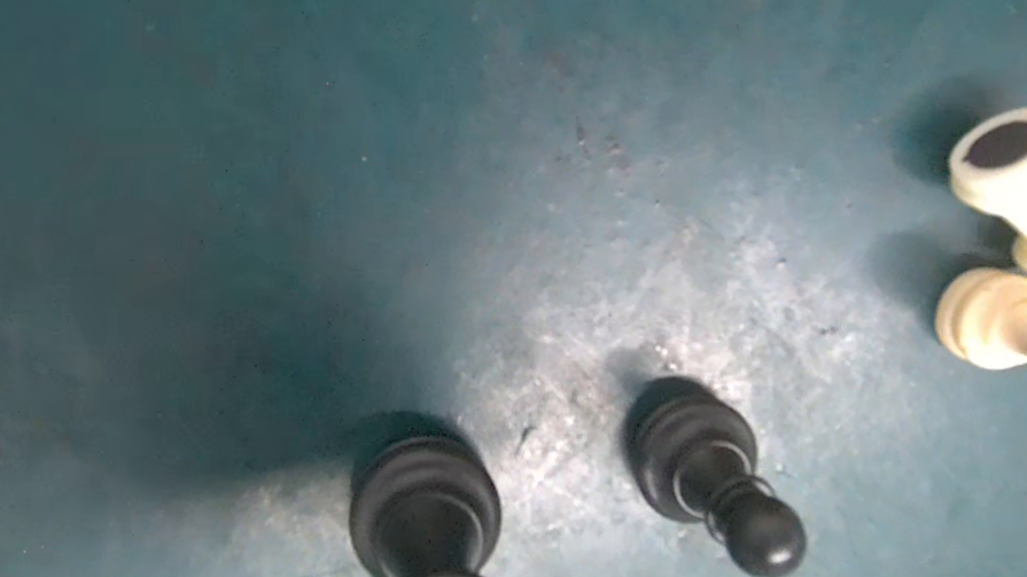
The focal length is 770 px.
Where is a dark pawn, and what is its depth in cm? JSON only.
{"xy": [693, 450], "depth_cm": 12.4}
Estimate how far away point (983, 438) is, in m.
0.141
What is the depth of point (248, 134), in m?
0.117
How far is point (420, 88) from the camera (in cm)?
11.8
